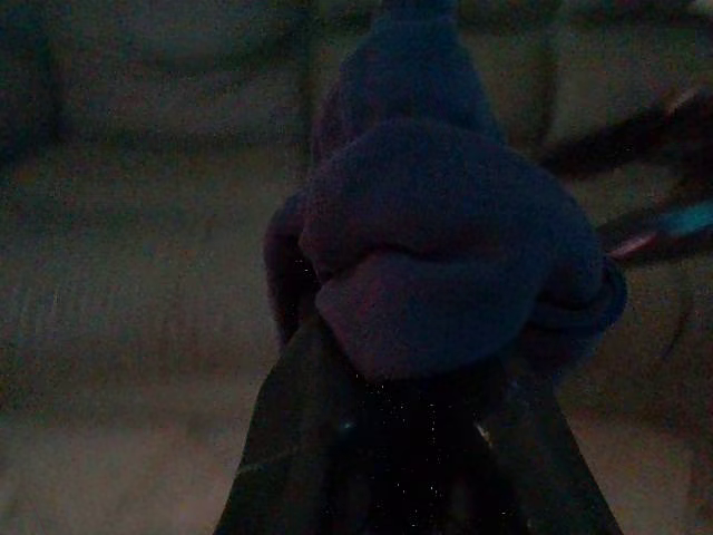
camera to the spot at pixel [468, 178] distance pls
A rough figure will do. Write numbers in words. six centimetres
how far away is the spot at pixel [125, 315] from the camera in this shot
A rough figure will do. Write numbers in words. fifty-five centimetres
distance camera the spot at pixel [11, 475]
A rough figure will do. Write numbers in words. eighty centimetres
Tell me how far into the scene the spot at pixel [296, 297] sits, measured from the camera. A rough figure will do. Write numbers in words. nine centimetres
